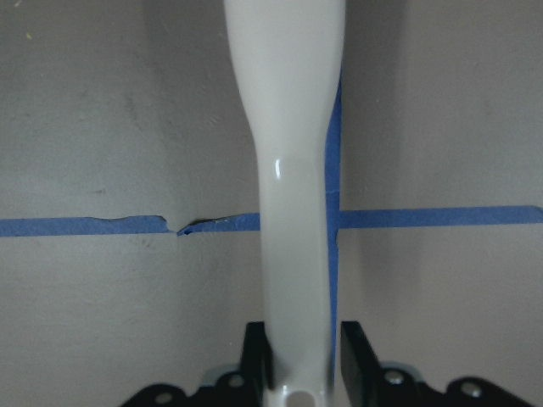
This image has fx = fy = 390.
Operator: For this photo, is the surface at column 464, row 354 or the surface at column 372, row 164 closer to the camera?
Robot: The surface at column 372, row 164
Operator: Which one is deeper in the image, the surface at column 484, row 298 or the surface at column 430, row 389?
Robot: The surface at column 484, row 298
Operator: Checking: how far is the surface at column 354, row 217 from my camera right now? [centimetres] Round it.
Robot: 20 centimetres
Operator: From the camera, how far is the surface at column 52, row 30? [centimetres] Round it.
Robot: 17 centimetres
